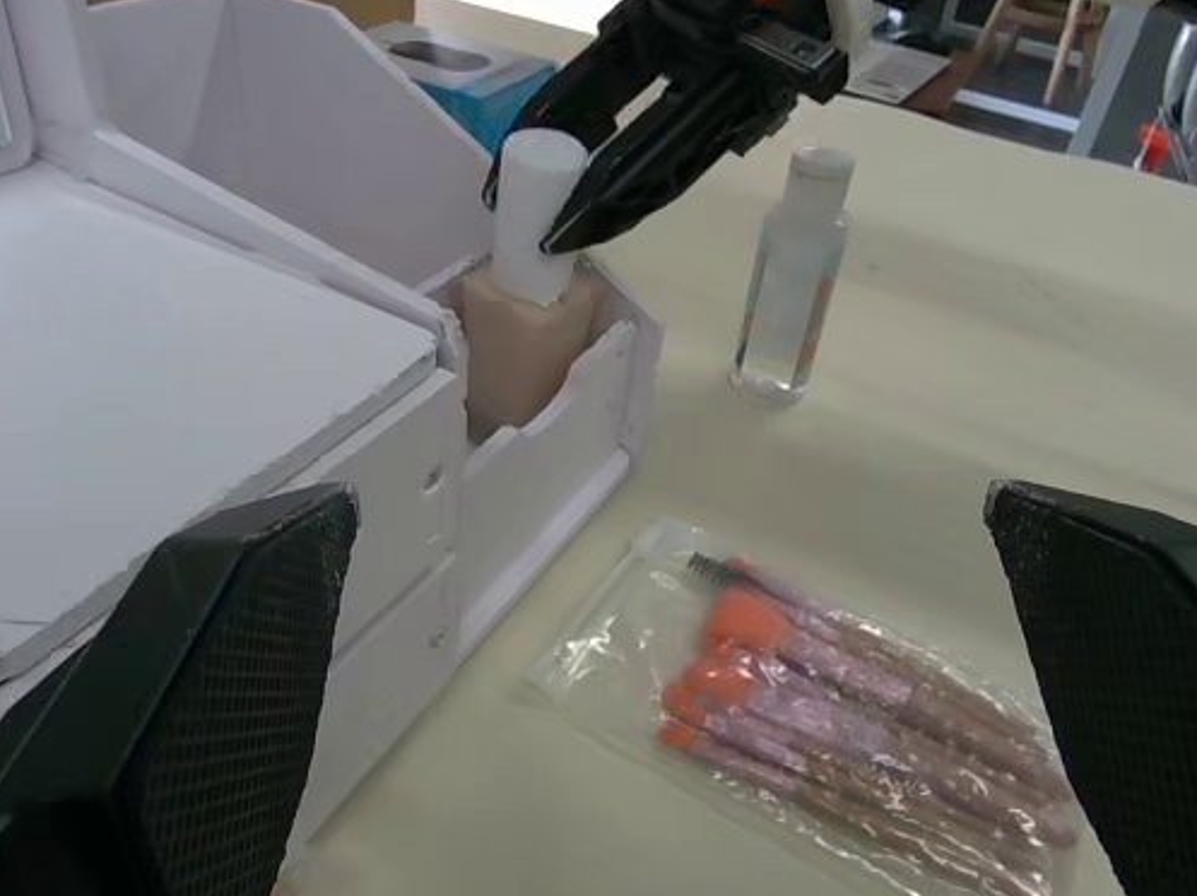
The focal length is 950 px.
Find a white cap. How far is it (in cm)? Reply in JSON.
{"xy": [545, 162], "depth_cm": 26.2}
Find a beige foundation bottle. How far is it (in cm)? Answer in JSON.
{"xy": [528, 302], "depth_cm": 28.3}
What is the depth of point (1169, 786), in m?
0.07
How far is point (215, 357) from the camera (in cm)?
18.2
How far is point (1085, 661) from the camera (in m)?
0.08
